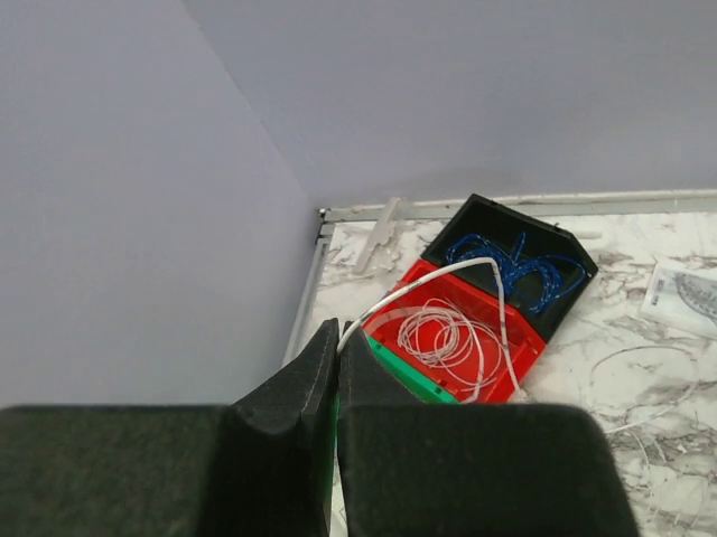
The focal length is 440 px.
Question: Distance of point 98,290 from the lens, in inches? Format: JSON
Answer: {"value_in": 15.8}

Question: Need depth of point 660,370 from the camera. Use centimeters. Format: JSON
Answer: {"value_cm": 48.9}

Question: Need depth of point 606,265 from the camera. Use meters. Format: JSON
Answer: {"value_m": 0.571}

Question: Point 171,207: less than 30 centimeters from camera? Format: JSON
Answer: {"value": false}

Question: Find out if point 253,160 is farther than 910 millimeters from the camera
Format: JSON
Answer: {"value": false}

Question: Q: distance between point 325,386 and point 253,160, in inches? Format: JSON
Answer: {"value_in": 23.0}

